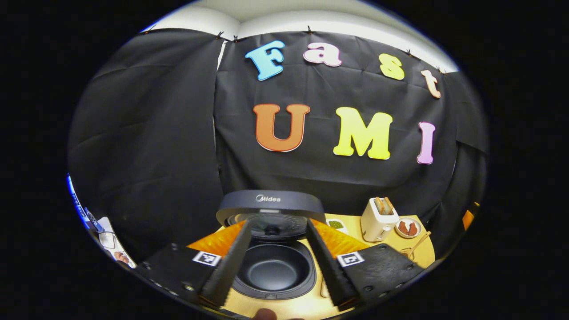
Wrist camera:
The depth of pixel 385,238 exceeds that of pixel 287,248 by 0.072 meters.
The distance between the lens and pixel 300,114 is 0.703 meters.
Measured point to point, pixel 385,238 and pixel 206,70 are 1.376 meters apart.
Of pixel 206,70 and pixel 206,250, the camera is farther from pixel 206,70.
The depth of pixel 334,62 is 0.571 meters.
